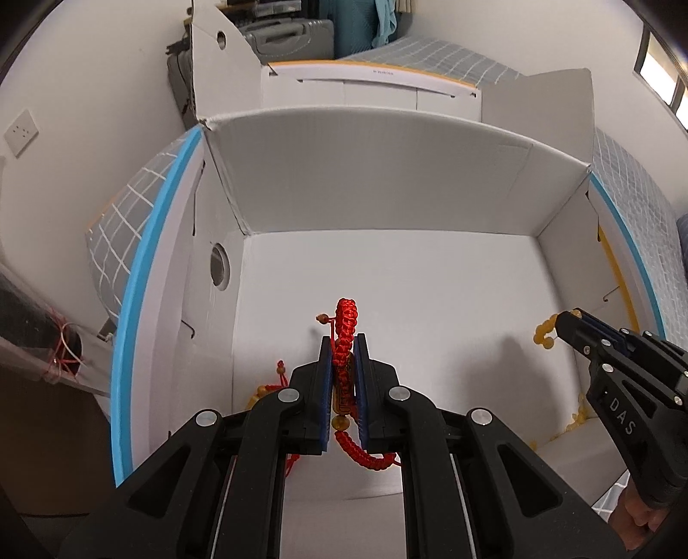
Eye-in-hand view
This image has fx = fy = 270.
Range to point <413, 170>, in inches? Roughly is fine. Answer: 7 inches
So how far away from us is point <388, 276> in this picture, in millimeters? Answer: 216 millimeters
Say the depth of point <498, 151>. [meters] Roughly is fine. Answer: 0.16 meters
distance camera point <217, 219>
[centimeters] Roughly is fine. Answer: 16 centimeters
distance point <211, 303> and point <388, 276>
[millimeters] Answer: 137 millimeters
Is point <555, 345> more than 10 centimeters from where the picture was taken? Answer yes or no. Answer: yes
